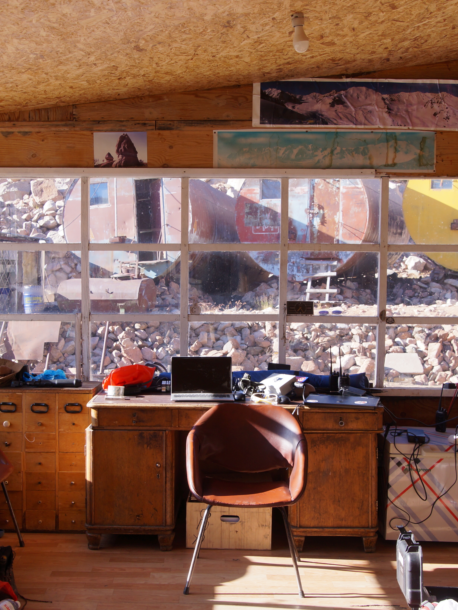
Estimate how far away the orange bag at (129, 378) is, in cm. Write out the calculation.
Edges: (103, 380), (154, 371)
True span ≈ 30.0 cm
Apparent span = √((154 - 103)² + (380 - 371)²) = 52 px
Focal length ≈ 920 px
Distance = focal length · true span / apparent span = 920 · 30.0 / 52 = 530.8 cm
